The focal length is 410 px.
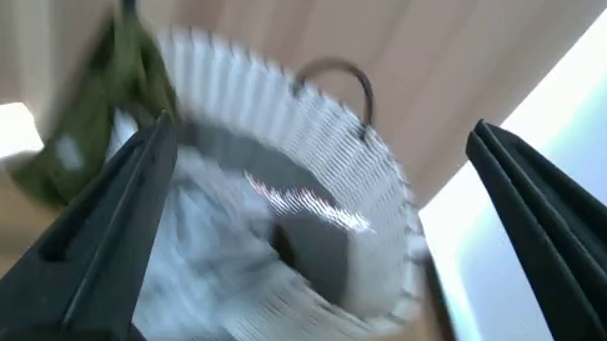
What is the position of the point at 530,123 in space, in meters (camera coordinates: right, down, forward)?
(0.476, -0.100, 0.857)

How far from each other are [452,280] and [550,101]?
451mm

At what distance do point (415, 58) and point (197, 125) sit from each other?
1.465 feet

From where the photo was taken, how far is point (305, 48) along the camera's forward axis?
0.82 meters

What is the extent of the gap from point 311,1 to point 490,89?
1.334 ft

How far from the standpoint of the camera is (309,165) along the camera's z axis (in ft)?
2.23

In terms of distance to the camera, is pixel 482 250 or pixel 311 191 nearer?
pixel 311 191

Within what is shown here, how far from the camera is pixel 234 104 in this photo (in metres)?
0.70

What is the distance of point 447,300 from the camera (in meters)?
0.97

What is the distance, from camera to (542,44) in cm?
76.9

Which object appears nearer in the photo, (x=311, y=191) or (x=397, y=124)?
(x=311, y=191)

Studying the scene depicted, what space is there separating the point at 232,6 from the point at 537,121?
0.66 metres

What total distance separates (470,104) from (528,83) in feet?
0.38

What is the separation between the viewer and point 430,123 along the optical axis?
0.90m

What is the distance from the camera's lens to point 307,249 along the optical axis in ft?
2.29

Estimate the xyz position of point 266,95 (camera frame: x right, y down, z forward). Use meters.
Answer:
(-0.062, -0.126, 0.681)

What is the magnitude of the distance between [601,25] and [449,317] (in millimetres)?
670

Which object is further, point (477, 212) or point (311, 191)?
point (477, 212)

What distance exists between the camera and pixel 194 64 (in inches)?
26.96

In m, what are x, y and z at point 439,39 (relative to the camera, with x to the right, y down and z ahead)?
(0.262, -0.254, 0.782)

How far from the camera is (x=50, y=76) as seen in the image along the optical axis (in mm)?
856
